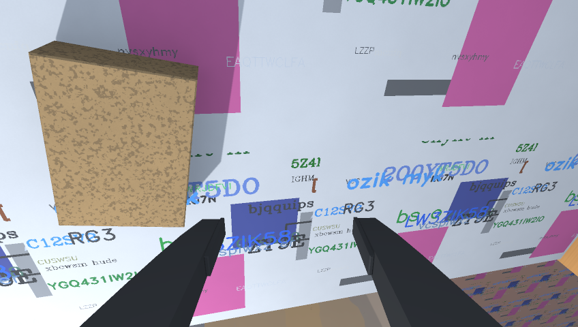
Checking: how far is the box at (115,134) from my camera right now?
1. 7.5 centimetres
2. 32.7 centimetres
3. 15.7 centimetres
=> 3
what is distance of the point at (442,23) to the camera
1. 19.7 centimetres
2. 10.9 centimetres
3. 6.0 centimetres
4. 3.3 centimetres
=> 1
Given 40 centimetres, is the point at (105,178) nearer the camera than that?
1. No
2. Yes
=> 2
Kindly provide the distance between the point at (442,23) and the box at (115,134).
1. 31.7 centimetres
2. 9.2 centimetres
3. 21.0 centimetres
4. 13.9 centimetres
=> 3
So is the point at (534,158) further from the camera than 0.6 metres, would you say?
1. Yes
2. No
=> 2
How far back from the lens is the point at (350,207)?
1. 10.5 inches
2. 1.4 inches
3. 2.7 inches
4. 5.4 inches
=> 1
